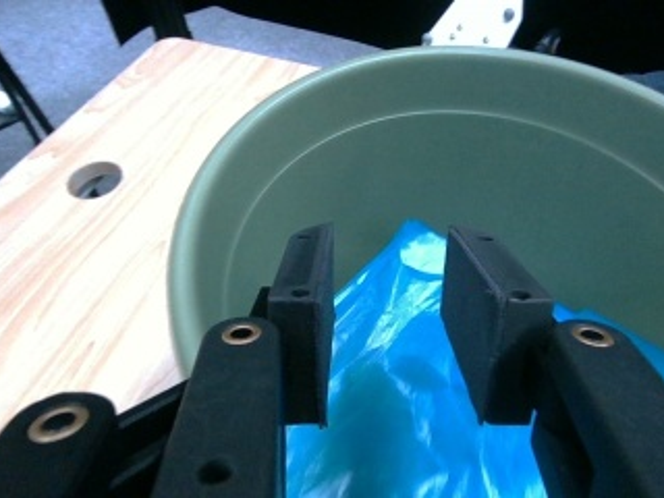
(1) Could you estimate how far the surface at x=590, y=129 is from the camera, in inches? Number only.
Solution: 8.0
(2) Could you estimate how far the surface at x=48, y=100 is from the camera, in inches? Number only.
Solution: 57.6
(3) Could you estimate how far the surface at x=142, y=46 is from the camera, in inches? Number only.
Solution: 64.6
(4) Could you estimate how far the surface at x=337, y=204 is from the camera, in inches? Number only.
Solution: 9.0
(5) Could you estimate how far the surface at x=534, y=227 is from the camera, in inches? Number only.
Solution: 9.1
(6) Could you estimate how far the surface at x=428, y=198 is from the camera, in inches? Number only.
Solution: 9.3
